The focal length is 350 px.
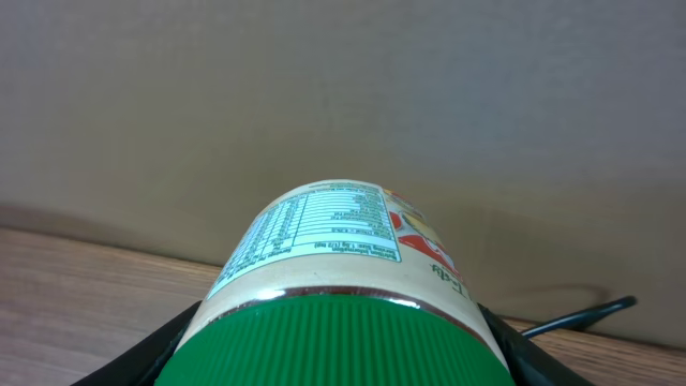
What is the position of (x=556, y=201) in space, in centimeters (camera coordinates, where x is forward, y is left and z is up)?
(17.0, -10.7, -0.4)

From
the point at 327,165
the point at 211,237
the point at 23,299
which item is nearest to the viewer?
the point at 327,165

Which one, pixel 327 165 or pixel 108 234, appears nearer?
pixel 327 165

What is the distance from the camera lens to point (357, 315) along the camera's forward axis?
0.06m

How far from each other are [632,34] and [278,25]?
0.426 ft

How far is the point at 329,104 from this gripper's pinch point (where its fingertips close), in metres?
0.11

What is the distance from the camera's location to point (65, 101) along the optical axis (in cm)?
23.1

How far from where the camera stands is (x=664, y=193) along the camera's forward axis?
15.0 cm

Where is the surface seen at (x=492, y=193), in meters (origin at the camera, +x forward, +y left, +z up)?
(0.179, -0.079, -0.001)

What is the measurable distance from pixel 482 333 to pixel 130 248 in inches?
16.01

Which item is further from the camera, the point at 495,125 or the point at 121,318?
the point at 121,318

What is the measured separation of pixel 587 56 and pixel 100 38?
226 millimetres

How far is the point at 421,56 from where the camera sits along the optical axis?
140mm

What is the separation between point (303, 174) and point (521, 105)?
0.12m

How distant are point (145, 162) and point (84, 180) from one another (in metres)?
0.09

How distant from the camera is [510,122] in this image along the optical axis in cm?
14.8

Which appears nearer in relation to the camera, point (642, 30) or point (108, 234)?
point (642, 30)

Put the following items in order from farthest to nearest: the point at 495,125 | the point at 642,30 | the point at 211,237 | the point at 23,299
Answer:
the point at 23,299 > the point at 211,237 > the point at 495,125 > the point at 642,30

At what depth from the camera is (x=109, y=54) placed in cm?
18.9

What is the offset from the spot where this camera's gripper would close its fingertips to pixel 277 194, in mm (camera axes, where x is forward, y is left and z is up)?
(140, 42, 33)

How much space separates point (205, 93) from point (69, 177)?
0.21m

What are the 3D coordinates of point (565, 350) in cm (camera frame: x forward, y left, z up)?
(23.9, -15.7, -11.0)

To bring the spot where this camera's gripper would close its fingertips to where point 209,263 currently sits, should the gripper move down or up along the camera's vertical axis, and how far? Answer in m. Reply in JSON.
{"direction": "down", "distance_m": 0.036}

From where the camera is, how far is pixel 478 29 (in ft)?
0.42

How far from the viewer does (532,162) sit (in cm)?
15.9

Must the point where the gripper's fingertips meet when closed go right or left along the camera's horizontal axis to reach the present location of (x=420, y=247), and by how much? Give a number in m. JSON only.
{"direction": "right", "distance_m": 0.019}

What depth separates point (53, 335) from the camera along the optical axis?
0.31 metres
